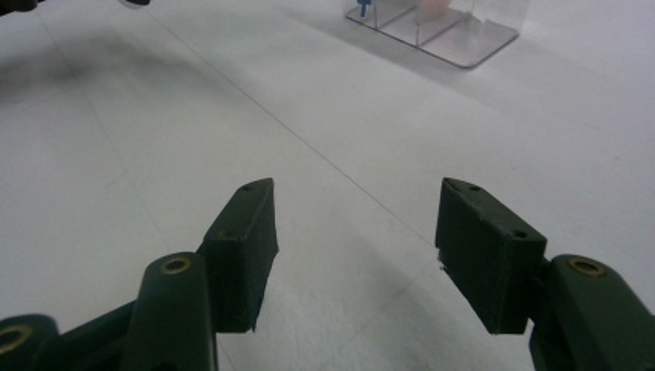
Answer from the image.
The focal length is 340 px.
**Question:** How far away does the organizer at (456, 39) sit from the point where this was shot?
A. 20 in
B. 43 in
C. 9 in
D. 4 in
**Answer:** C. 9 in

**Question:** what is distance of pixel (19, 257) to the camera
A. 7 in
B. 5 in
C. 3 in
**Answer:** A. 7 in

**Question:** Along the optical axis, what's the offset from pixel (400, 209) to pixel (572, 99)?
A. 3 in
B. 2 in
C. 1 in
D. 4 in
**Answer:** C. 1 in

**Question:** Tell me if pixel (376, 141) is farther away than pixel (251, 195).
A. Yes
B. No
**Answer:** A. Yes

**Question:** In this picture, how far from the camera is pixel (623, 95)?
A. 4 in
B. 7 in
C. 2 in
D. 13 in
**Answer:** B. 7 in

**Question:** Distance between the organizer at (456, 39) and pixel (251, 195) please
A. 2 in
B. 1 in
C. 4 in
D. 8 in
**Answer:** D. 8 in

